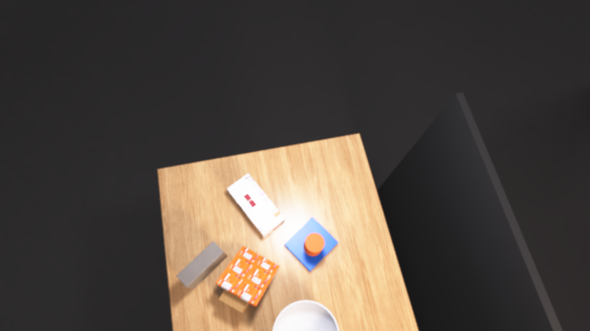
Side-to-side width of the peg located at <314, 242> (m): 0.046 m
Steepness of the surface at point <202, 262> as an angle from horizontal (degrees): 0°
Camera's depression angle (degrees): 69°
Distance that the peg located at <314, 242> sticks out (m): 0.063 m
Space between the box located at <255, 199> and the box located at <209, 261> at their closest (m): 0.097 m
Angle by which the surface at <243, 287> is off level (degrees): 35°
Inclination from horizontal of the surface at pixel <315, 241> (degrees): 0°
